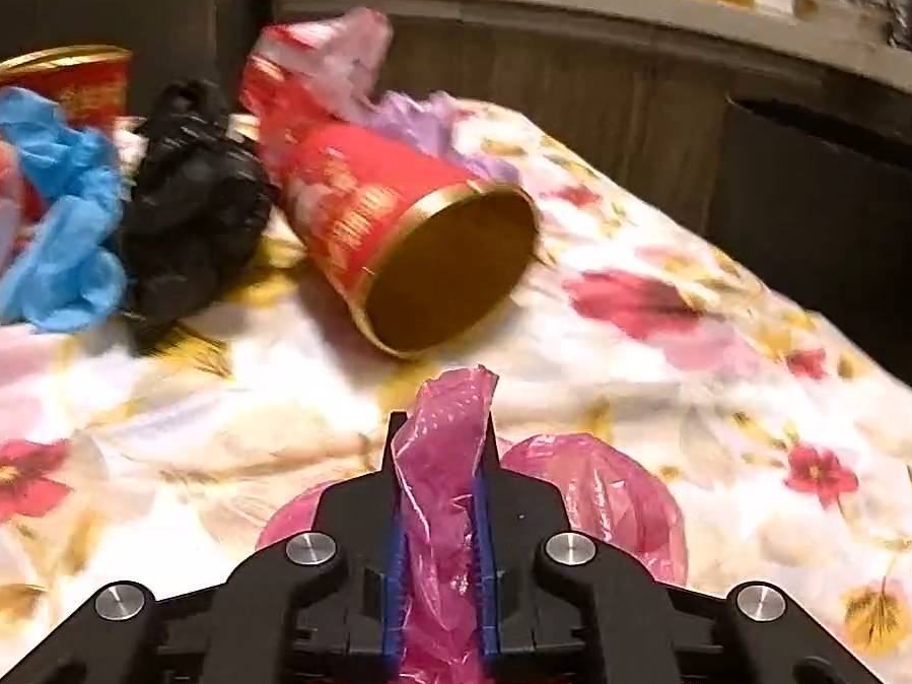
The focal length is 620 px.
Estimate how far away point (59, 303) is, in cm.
19.5
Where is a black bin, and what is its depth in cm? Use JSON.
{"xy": [828, 208], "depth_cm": 30.2}
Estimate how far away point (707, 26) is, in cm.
79.3
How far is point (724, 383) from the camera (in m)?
0.216
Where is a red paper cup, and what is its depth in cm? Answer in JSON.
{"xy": [405, 213], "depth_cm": 18.3}
